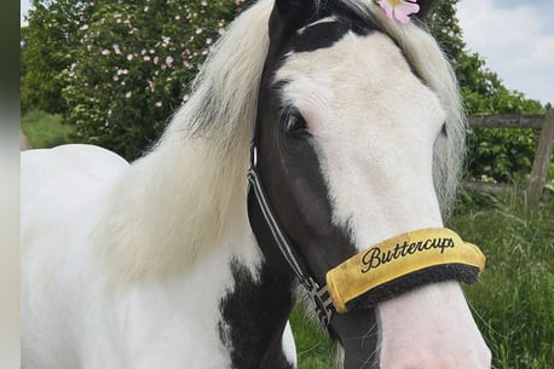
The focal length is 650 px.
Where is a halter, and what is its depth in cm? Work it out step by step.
Location: (373, 263)
Edge pixels: (278, 248), (477, 277)
Apparent size = √((477 - 278)² + (277 - 248)²) = 201 px
Physical size ≈ 19.9 cm
Depth = focal length · physical size / apparent size = 650 · 19.9 / 201 = 64.4 cm
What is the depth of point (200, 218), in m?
0.86
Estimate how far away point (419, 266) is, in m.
0.63
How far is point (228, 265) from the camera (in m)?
0.89
